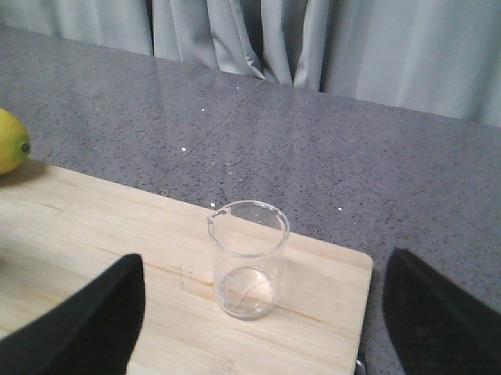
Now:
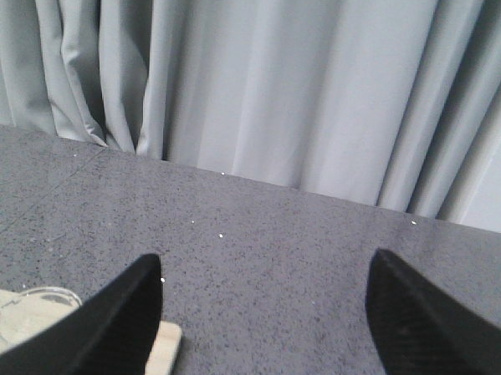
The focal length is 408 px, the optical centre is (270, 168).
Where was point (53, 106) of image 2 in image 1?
[215, 40]
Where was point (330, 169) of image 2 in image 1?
out of view
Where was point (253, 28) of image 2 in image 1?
out of view
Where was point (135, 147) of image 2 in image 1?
[292, 79]
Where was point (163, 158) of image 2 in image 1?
[320, 89]
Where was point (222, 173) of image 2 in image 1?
[385, 104]
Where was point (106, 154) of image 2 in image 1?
[266, 86]
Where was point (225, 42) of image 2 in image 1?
out of view
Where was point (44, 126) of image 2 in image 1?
[207, 61]
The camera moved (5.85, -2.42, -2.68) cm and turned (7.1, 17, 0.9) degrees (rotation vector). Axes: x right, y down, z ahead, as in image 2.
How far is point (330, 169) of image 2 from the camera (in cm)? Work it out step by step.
Match in image 1: out of view, so can't triangulate
Estimated depth ≈ 63.3 cm
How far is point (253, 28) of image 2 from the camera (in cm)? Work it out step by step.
Match in image 1: out of view, so can't triangulate
Estimated depth ≈ 55.3 cm
